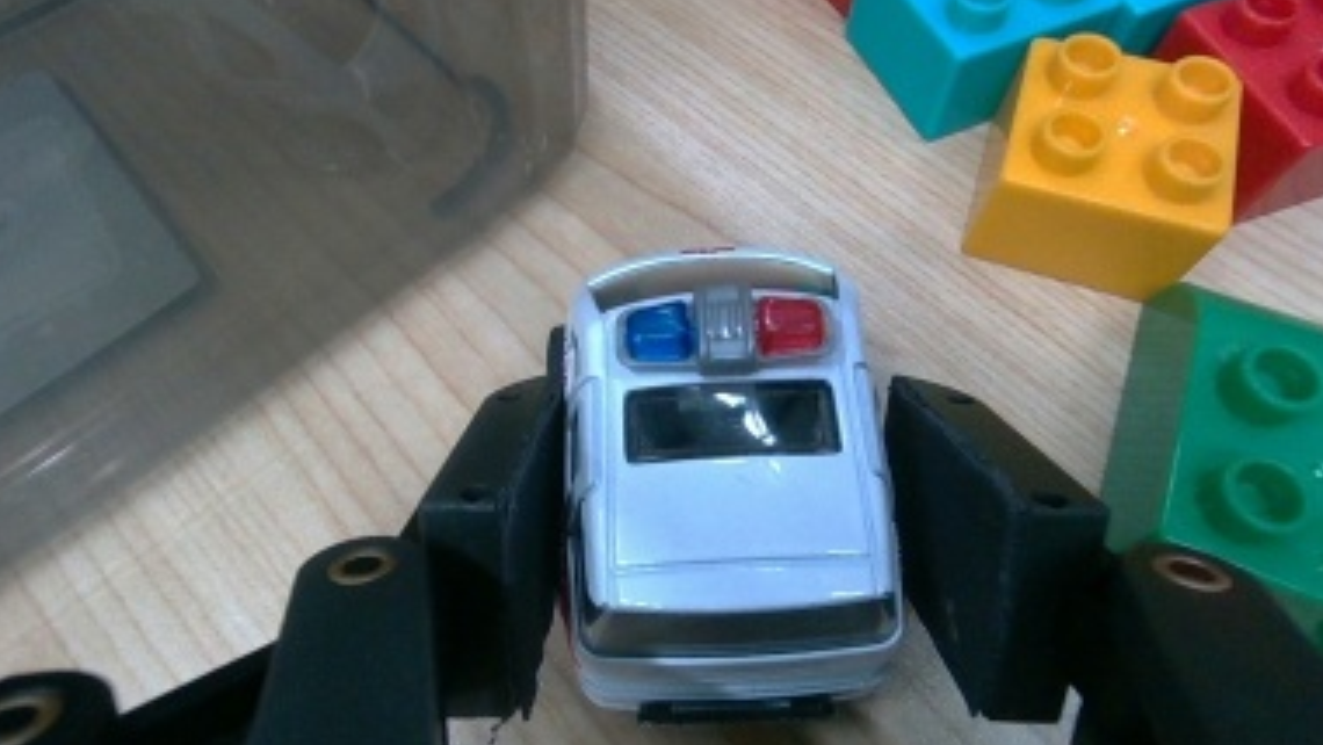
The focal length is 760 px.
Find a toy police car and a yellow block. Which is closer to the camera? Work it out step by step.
Toy police car: pixel (725, 471), depth ≈ 7.5 cm
Yellow block: pixel (1108, 158), depth ≈ 11.1 cm
Comparison: 7.5 < 11.1
Answer: toy police car
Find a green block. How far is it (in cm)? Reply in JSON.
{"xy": [1265, 457], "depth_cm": 8.6}
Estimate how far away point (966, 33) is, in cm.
12.4
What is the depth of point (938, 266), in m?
0.13
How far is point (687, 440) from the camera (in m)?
0.08
